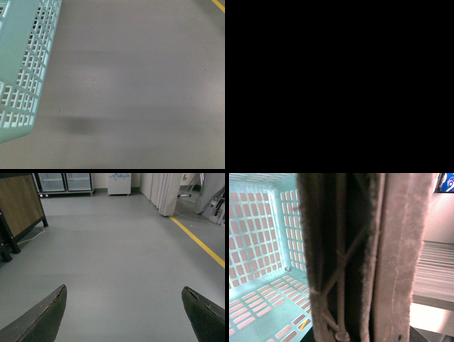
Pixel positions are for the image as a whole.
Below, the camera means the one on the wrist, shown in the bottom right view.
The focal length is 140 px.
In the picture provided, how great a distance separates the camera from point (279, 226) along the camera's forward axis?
311mm

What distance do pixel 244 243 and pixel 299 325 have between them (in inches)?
7.35

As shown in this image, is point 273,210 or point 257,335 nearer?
point 257,335

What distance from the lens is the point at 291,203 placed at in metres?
0.282

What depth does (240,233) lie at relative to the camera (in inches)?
10.17

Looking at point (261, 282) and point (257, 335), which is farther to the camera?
point (261, 282)

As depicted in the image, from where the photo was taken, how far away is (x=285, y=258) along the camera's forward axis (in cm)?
34.2

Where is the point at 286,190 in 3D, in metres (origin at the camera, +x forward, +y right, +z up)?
(0.272, -0.107, 0.134)

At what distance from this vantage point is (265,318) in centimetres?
23.5

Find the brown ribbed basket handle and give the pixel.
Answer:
(398, 261)

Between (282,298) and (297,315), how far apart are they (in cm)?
5.9

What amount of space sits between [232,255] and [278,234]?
0.096m

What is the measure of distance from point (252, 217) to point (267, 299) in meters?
0.161

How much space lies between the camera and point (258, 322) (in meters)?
0.229

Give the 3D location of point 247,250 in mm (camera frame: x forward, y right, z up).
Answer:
(274, -186, 17)

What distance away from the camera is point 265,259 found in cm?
30.8

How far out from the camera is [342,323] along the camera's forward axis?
6.3 centimetres
